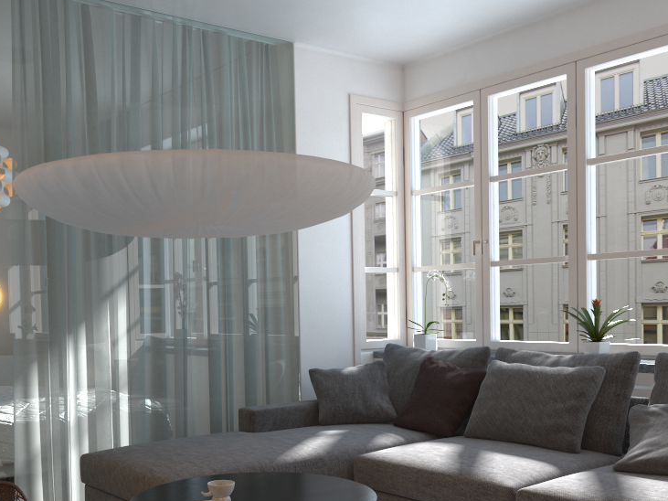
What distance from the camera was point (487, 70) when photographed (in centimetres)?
527

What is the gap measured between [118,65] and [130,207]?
1.87 m

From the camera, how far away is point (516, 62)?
5.10 meters

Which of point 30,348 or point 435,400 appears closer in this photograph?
point 30,348

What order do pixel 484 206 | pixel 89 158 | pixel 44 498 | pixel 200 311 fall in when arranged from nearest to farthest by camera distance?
pixel 89 158 < pixel 44 498 < pixel 200 311 < pixel 484 206

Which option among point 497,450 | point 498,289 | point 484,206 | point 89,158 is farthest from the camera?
point 498,289

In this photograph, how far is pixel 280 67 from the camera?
5179mm

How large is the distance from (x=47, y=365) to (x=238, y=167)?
1978mm

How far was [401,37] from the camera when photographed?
5.23m

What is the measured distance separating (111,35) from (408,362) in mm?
2473

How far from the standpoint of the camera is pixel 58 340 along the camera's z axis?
4127 millimetres

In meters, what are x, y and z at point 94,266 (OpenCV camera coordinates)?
(-1.28, 0.08, 4.29)

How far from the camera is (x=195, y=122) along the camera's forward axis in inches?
187

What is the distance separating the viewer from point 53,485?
4040mm

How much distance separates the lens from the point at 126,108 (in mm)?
4485

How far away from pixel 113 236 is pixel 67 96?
757mm

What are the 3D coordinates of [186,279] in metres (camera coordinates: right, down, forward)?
(-0.85, 0.17, 4.64)

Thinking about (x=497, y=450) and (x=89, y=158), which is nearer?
(x=89, y=158)

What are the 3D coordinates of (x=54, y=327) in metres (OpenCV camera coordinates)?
(-1.45, 0.40, 4.12)

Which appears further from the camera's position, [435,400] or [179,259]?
[179,259]

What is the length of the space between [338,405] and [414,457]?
40.2 inches

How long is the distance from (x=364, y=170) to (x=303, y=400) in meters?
2.08

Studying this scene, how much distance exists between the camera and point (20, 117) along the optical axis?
13.5 ft
